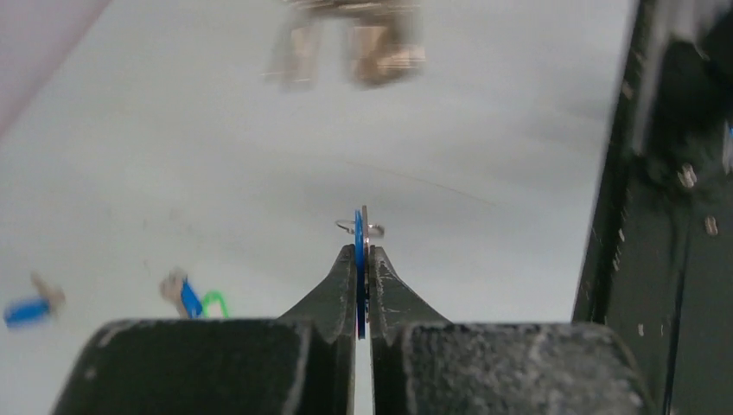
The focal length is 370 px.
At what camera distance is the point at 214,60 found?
0.480m

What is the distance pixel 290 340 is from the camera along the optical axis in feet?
0.111

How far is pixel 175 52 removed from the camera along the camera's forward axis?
48.7 cm

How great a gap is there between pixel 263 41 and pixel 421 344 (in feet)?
1.742

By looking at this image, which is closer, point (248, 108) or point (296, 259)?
point (296, 259)

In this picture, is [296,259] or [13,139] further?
[13,139]

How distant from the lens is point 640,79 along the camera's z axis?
450 millimetres

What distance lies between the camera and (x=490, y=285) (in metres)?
0.368

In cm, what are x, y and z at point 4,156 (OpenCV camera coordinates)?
(-43.5, -6.2, 44.1)

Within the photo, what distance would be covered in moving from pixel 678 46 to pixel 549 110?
0.165m

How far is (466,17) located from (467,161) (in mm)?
213

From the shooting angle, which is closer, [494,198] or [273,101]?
[494,198]

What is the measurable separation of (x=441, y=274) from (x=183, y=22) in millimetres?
477

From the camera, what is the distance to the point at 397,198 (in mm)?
404

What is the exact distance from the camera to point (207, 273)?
382 mm

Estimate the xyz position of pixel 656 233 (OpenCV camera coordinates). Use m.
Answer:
(0.292, 0.026, 0.374)

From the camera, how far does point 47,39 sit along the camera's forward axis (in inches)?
19.19
